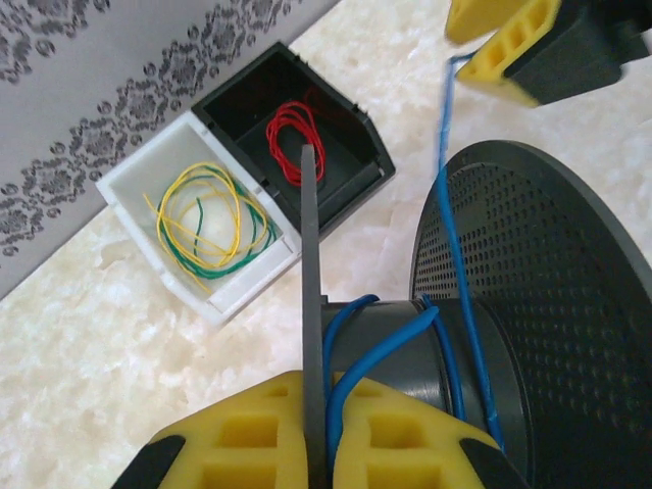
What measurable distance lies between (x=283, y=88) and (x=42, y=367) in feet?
1.335

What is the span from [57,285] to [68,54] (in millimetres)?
252

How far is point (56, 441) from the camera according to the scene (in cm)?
39.7

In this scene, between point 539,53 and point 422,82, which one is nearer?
point 539,53

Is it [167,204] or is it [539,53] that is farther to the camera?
[167,204]

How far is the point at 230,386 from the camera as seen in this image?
1.297 ft

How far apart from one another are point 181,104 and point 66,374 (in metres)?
0.322

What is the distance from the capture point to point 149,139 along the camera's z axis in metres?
0.463

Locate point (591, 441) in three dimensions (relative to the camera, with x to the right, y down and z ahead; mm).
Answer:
(64, 47, 96)

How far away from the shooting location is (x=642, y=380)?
0.273 ft

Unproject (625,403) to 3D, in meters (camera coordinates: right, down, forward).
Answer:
(0.064, 0.034, 0.086)

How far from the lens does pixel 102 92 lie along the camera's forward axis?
15.17 inches

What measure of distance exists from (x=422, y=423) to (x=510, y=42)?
0.177 metres

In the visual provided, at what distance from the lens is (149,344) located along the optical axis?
0.417 m

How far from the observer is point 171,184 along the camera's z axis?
0.444 meters

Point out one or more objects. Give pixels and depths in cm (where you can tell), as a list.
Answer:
- blue cable [453, 246]
- black spool [530, 307]: 11.9 cm

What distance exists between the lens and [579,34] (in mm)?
156

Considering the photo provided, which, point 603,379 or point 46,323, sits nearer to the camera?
point 603,379
